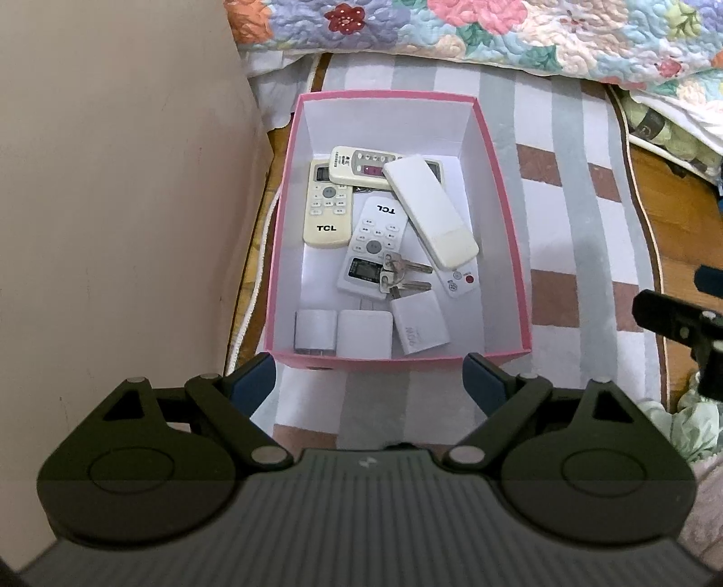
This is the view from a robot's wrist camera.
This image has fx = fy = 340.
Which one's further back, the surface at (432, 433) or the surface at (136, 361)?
the surface at (432, 433)

